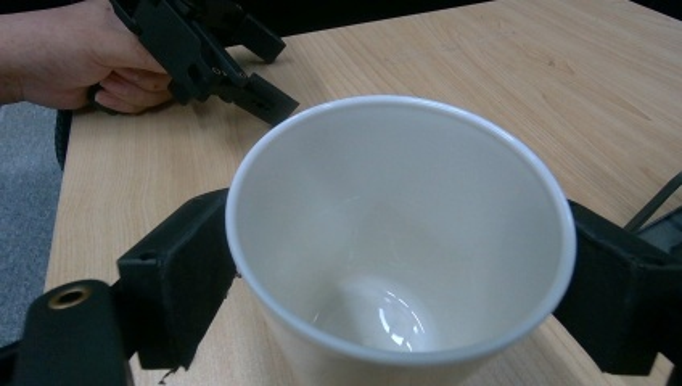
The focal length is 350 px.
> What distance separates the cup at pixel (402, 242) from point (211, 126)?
19 cm.
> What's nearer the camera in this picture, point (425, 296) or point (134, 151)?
Point (425, 296).
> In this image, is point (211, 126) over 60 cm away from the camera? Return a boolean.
False
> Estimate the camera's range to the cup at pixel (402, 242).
13 cm.
